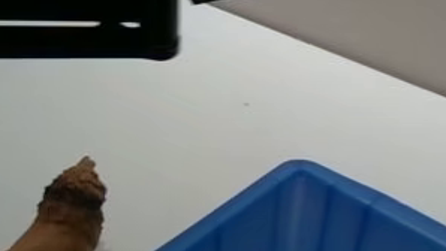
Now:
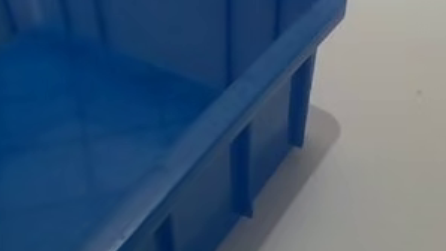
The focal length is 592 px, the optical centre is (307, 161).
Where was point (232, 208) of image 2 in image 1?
out of view
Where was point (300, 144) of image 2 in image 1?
out of view
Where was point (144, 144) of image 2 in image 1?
out of view
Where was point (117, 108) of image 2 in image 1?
out of view
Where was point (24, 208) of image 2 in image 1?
out of view
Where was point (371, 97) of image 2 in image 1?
out of view
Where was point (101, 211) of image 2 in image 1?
out of view
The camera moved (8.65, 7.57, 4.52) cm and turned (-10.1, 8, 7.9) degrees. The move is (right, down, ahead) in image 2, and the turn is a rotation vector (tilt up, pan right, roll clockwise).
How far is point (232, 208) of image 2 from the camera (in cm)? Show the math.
Match in image 1: out of view, so can't triangulate
Depth: about 22.5 cm
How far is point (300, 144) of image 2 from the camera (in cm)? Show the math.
Match in image 1: out of view, so can't triangulate
Depth: about 26.8 cm
